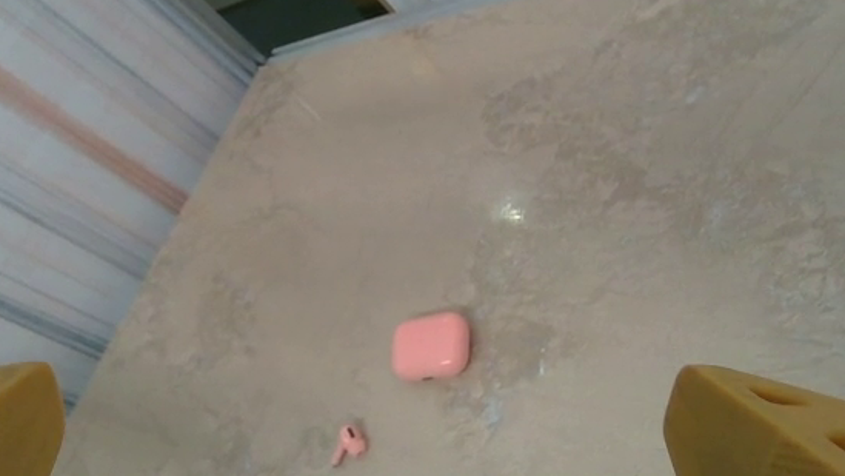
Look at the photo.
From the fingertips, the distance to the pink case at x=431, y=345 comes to 0.338 meters.
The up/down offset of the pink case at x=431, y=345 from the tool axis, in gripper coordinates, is 0.221 meters down.
